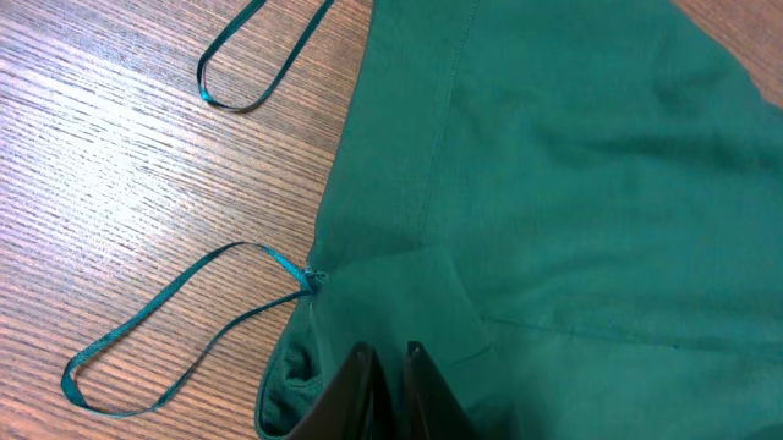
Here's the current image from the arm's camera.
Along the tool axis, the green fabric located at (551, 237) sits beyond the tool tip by 85 millimeters.
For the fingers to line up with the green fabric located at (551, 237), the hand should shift 71 millimeters right.
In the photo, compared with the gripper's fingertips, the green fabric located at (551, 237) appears higher.
